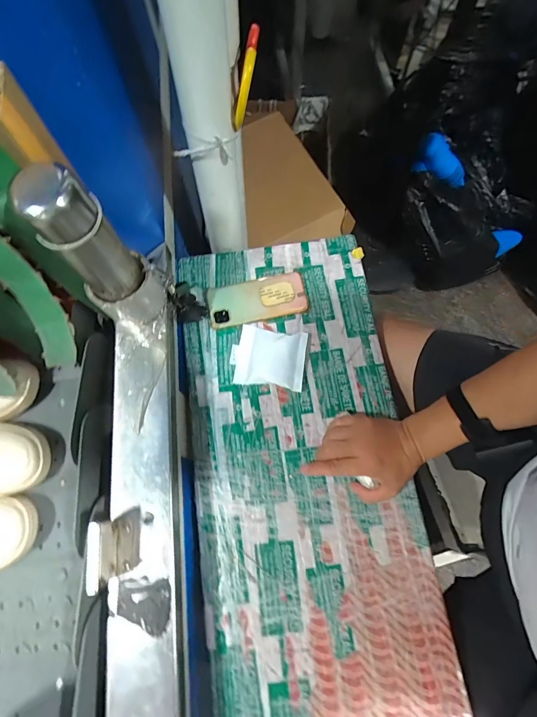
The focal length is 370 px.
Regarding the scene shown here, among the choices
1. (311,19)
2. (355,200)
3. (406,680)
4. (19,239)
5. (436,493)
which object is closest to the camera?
(19,239)

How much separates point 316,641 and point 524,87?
5.116ft

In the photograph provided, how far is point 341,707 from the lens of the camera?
1.505 feet

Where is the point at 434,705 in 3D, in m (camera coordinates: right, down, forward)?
(0.204, 0.427, 0.454)

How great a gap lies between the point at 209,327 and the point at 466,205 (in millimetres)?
1070

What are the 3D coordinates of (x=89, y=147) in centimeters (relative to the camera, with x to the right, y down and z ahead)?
(-23.8, -28.1, 49.1)

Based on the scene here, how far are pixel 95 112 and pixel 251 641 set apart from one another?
2.318 feet

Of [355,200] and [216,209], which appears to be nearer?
[216,209]

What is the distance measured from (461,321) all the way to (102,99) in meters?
1.28

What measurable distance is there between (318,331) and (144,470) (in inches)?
13.16

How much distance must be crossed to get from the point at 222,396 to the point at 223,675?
1.188 feet

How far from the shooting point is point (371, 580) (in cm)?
49.9

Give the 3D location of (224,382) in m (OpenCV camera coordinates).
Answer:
(-0.070, 0.038, 0.587)

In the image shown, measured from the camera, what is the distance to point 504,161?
1.16 meters

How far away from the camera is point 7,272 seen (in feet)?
1.40

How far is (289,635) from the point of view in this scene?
0.48m

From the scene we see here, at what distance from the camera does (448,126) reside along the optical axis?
1.10 metres

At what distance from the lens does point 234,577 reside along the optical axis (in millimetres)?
504

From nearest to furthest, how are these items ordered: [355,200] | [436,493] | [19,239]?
[19,239] → [436,493] → [355,200]

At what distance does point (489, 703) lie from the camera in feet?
1.57

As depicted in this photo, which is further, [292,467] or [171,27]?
[292,467]

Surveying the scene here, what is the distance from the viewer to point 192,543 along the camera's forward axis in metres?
0.52

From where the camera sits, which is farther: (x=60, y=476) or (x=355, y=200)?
(x=355, y=200)
